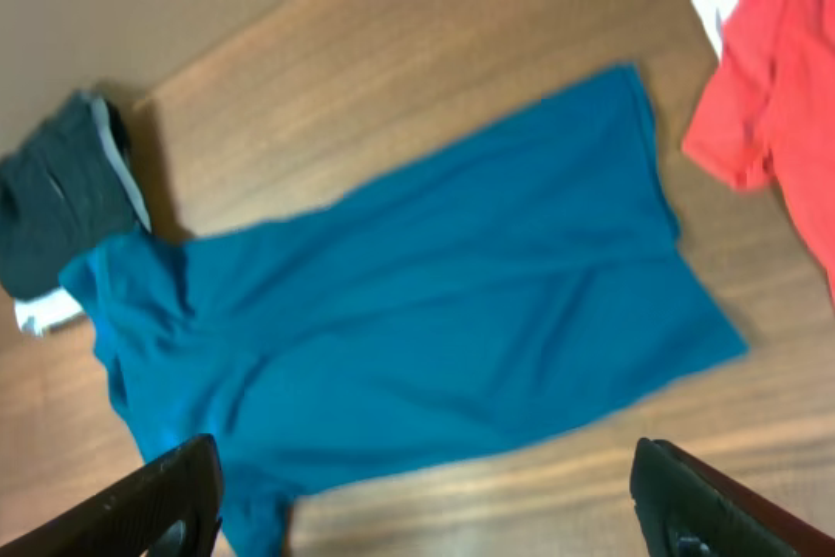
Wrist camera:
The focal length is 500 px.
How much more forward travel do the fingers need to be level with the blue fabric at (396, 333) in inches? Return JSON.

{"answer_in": 14.7}

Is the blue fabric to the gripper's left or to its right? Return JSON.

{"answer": "left"}

